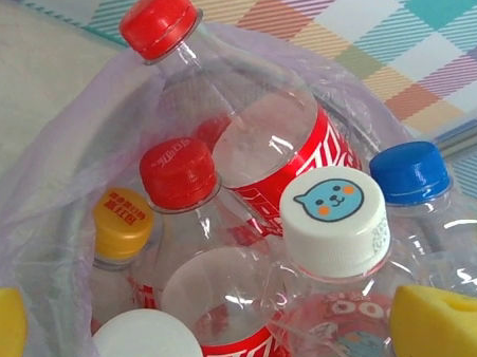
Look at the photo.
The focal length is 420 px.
If the camera focused exactly on the bottle located at <464, 250>, would the white cap located at <332, 208> be blurred because it lies in front of the focus or behind the focus?

In front of the focus

To make the bottle located at <464, 250> bump the white cap located at <332, 208> by a sideways shove, should the shove go leftward or rightward, as the camera sees it?

Leftward

To make space for a caption beside the white cap located at <332, 208>, away from the bottle located at <464, 250>, should the image be padded on the right or left edge?

Left

